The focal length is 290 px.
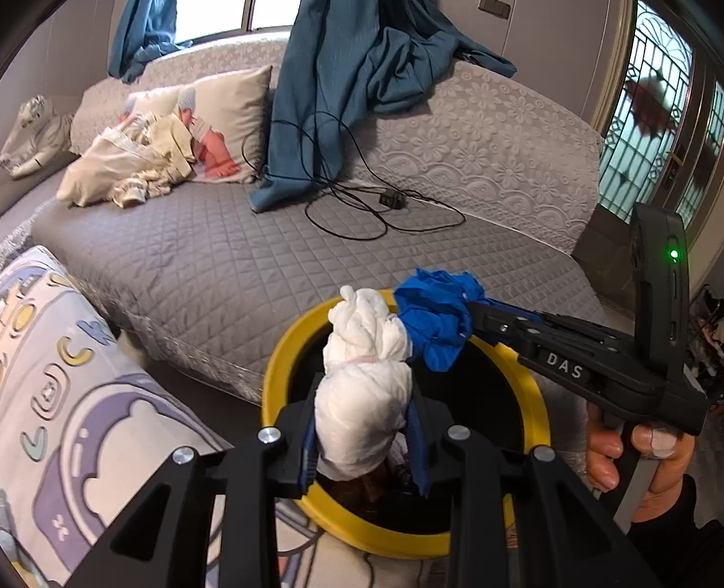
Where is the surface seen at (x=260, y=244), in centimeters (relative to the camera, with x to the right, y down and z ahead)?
(-19.0, -9.4, 51.5)

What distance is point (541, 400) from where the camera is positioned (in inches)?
9.56

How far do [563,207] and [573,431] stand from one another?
66.8cm

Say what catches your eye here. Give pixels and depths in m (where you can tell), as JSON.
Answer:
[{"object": "yellow-rimmed bin", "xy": [288, 361], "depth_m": 0.230}, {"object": "grey quilted bed", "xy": [213, 253], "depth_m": 0.472}, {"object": "white tied bag", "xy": [363, 394], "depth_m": 0.083}, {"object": "cartoon sheet", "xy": [58, 389]}, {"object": "black cable", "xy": [363, 211]}]

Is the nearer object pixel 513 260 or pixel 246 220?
pixel 246 220

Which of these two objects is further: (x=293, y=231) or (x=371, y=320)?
(x=293, y=231)

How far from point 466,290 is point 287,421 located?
0.529ft

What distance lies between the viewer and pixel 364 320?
0.113 m

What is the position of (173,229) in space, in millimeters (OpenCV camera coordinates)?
(-411, -145, 522)

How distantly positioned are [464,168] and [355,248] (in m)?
0.445

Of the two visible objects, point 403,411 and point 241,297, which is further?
point 241,297

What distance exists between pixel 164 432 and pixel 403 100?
0.848 meters

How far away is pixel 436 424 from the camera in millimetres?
83

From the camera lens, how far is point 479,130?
0.677 meters

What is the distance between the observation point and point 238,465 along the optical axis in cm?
6.2

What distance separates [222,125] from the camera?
66.4cm

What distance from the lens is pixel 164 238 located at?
493mm

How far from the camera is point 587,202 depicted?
66.1cm
